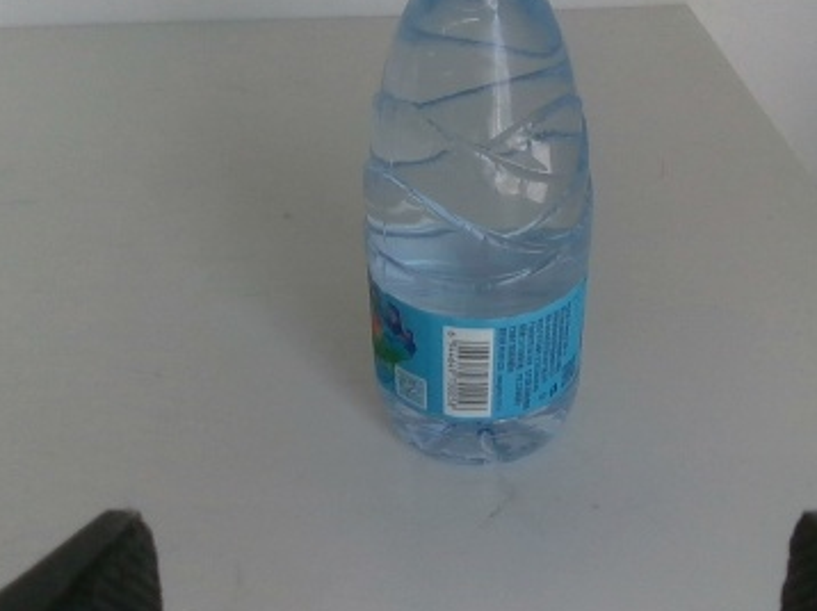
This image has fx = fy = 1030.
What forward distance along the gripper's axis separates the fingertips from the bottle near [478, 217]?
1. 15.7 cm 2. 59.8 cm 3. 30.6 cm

1

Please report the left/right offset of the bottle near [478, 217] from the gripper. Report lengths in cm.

0.8 cm right.

